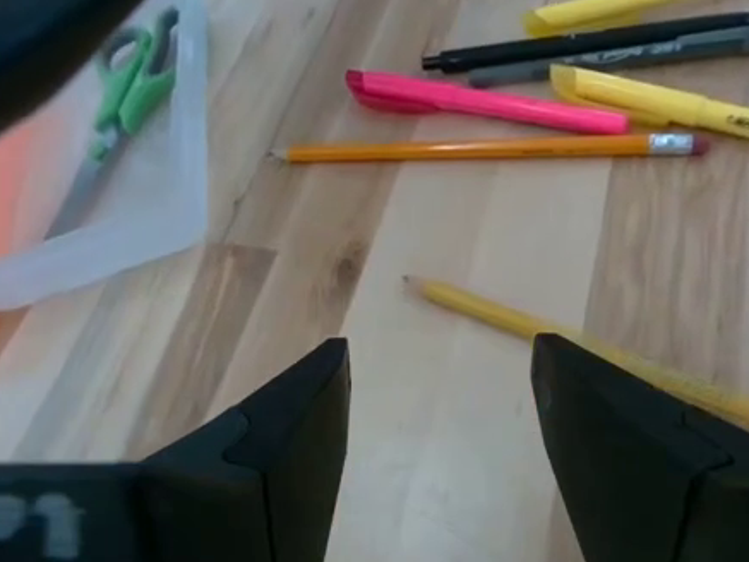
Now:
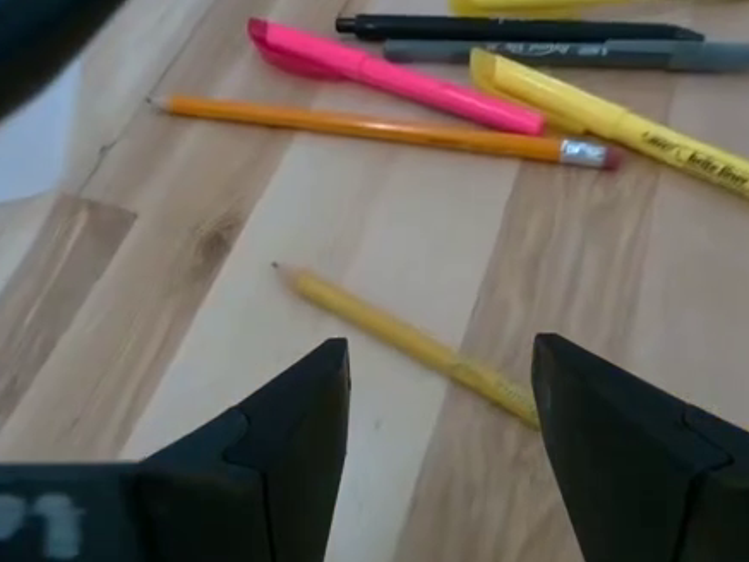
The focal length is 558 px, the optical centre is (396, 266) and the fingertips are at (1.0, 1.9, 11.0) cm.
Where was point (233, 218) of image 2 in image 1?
[359, 244]
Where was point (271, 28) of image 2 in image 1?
[366, 76]
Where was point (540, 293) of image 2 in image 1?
[650, 276]
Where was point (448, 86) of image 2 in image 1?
[533, 102]
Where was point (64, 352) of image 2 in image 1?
[233, 377]
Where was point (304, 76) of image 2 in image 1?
[401, 113]
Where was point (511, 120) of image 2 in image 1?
[597, 124]
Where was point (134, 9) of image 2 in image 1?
[241, 80]
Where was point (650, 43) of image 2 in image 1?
[721, 32]
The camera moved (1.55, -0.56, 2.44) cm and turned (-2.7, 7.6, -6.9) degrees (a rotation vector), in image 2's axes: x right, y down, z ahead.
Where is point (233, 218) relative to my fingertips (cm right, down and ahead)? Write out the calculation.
Match in image 1: (359, 244)
Lens distortion: small
With the camera's turn undone = (359, 244) rotated by (2.7, -7.6, 6.9) degrees = (288, 208)
Parallax in x = 288 - 233 = 55 px
Pixels from centre = 288 - 396 = -108 px
Depth = (focal length * move right - pixels from centre * move ahead) / parallax = (558 * 1.55 - (-108) * 2.44) / 55 = (864.9 - (-263.52)) / 55 = 1128.42 / 55 = 20.5 cm
Right of the camera = (x - centre x) * depth / focal length = (233 - 396) * 20.5 / 558 = -6.0 cm
Down from the camera = (y - centre y) * depth / focal length = (218 - 266) * 20.5 / 558 = -1.8 cm
From the fingertips = (right, down, depth) - fingertips = (-6.0, -1.8, 20.5) - (1.0, 1.9, 11.0) = (-7.0, -3.7, 9.5) cm
Between the fingers? no
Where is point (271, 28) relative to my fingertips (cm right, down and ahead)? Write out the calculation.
Match in image 1: (366, 76)
Lens distortion: small
With the camera's turn undone = (366, 76) rotated by (2.7, -7.6, 6.9) degrees = (315, 37)
Parallax in x = 315 - 271 = 44 px
Pixels from centre = 315 - 396 = -81 px
Depth = (focal length * move right - pixels from centre * move ahead) / parallax = (558 * 1.55 - (-81) * 2.44) / 44 = (864.9 - (-197.64)) / 44 = 1062.54 / 44 = 24.1 cm
Right of the camera = (x - centre x) * depth / focal length = (271 - 396) * 24.1 / 558 = -5.4 cm
Down from the camera = (y - centre y) * depth / focal length = (28 - 266) * 24.1 / 558 = -10.3 cm
From the fingertips = (right, down, depth) - fingertips = (-5.4, -10.3, 24.1) - (1.0, 1.9, 11.0) = (-6.4, -12.2, 13.1) cm
Between the fingers? no
